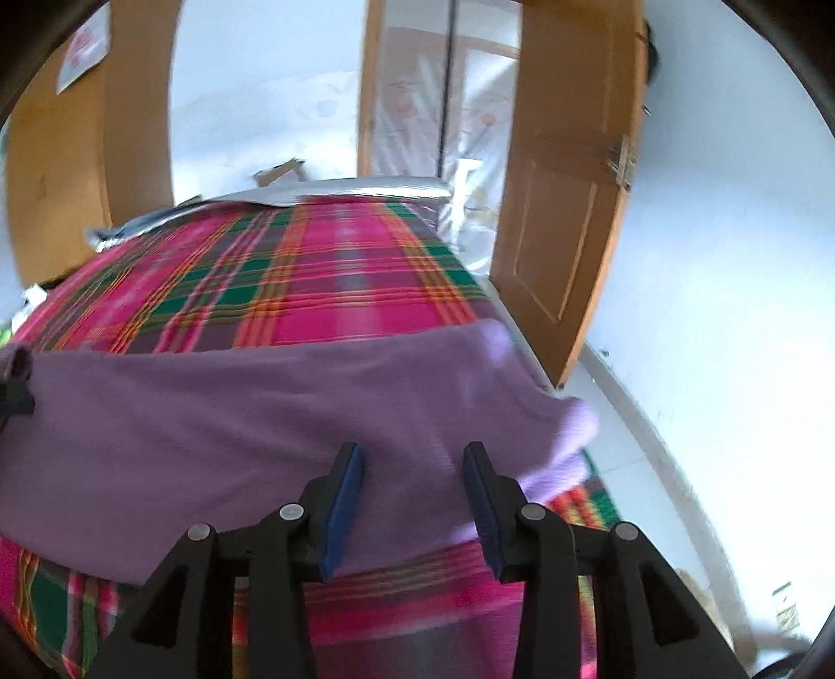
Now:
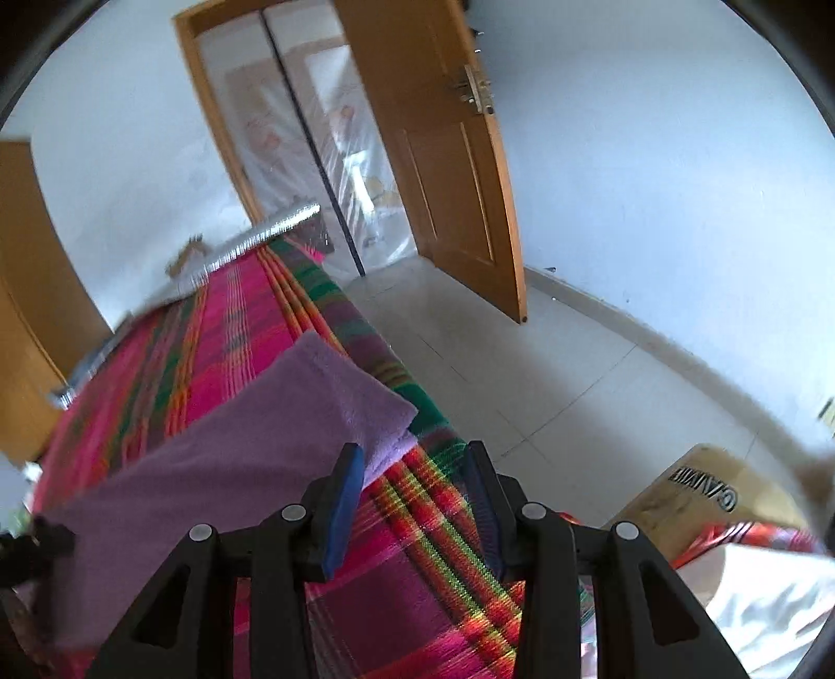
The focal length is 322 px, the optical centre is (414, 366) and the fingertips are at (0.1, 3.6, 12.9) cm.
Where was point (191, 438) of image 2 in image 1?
[293, 363]
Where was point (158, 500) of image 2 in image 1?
[204, 413]
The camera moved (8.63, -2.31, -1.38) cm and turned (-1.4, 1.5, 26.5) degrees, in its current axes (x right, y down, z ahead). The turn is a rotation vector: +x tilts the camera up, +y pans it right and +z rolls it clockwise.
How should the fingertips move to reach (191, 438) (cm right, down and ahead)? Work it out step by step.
In image 1: (293, 363)
Lens distortion: too large to triangulate
Depth by eye ≈ 18.4 cm
Right of the camera ≈ -15.8 cm
Down from the camera ≈ 5.1 cm
From the fingertips = (right, down, depth) - fingertips = (-15.8, 5.1, 18.4) - (0.1, 3.6, 12.9) = (-15.9, 1.5, 5.5) cm
If I closed now, would that point be between the fingertips? no
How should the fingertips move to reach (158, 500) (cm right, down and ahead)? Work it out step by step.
In image 1: (204, 413)
Lens distortion: too large to triangulate
Depth by eye ≈ 14.8 cm
Right of the camera ≈ -16.9 cm
Down from the camera ≈ 8.8 cm
From the fingertips = (right, down, depth) - fingertips = (-16.9, 8.8, 14.8) - (0.1, 3.6, 12.9) = (-17.0, 5.2, 1.9) cm
If I closed now, would that point be between the fingertips? no
